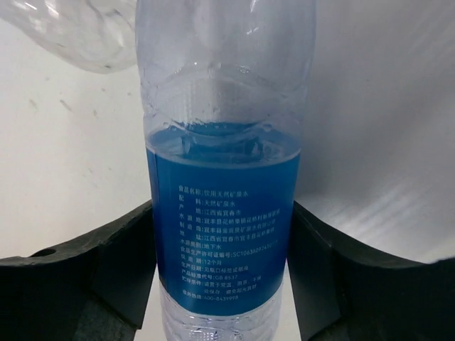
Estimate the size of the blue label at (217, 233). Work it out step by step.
Real size ≈ 5.4 cm
Opposite edges: (155, 231), (288, 236)
Size in pixels = √((288 − 155)² + (236 − 231)²) = 133 px
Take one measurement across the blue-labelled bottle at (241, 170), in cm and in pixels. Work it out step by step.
Real size ≈ 5.6 cm
Opposite edges: (149, 170), (297, 170)
Size in pixels = 297 − 149 = 148 px
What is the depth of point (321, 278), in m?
0.081
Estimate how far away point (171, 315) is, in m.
0.121
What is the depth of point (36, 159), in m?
0.241
